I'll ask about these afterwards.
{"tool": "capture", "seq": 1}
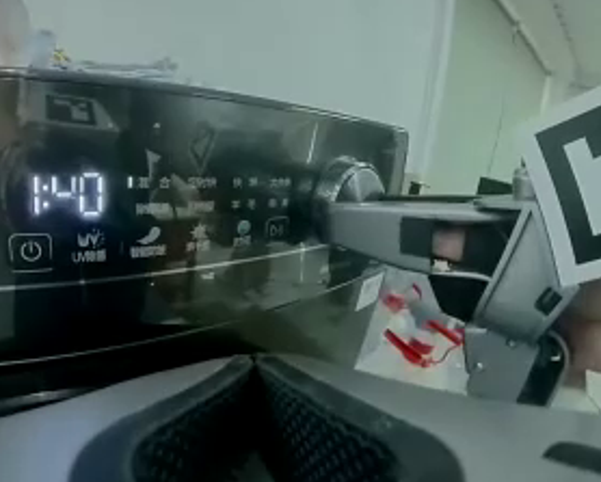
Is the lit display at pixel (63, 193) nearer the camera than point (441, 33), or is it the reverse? The lit display at pixel (63, 193).
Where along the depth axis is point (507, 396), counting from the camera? 14.9cm.
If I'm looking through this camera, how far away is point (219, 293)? 18.7cm.
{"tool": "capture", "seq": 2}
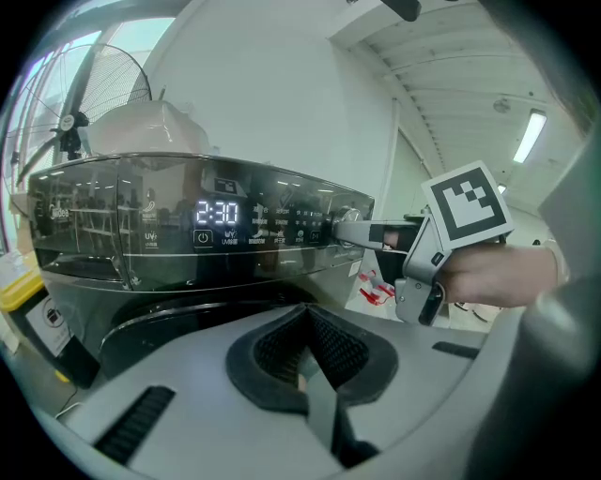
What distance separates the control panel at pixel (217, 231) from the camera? 12.3cm.
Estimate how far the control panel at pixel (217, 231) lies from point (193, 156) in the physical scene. 7.0cm.
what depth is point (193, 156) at 9.4cm.
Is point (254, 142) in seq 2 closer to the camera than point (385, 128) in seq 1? No.
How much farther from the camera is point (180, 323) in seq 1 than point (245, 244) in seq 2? 3.2cm.
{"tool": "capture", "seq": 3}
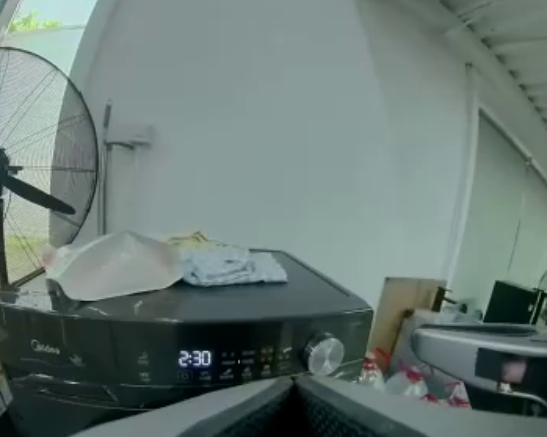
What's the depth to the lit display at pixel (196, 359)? 24.9cm.
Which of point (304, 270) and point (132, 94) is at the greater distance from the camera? Point (132, 94).
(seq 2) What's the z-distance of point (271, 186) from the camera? 14.2cm.
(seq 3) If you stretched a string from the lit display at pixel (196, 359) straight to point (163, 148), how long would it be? 86.0cm.
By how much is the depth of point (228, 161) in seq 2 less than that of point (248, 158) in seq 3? 89.0cm.
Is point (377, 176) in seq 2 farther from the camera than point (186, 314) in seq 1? Yes.
